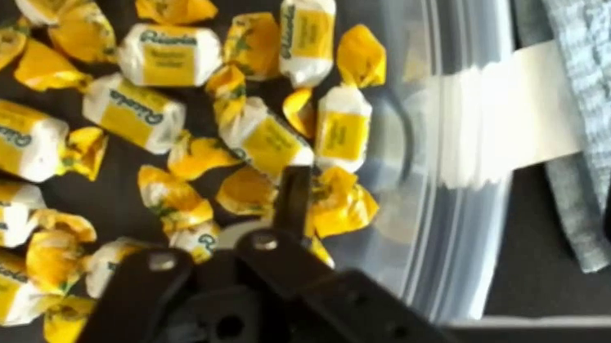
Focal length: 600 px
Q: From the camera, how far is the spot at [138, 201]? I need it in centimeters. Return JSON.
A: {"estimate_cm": 17.2}
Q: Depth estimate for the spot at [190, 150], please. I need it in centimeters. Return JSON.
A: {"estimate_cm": 16.4}
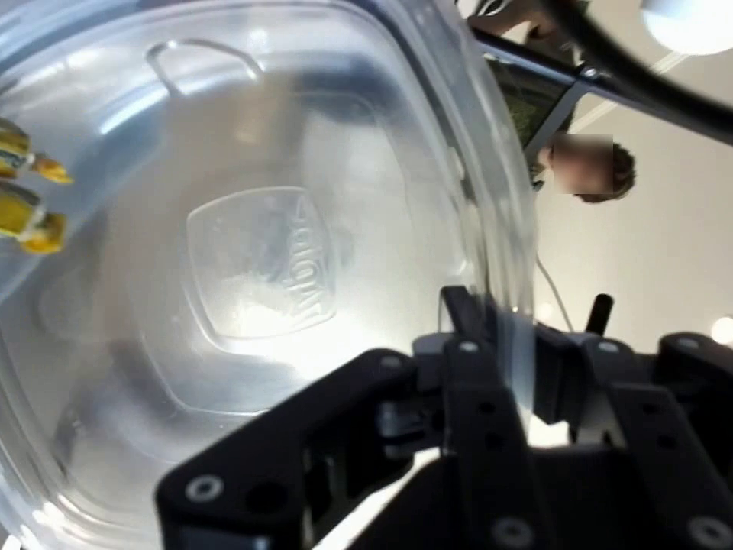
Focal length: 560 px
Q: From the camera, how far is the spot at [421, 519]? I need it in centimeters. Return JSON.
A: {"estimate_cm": 8.1}
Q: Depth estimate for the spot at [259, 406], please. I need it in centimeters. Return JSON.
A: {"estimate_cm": 23.0}
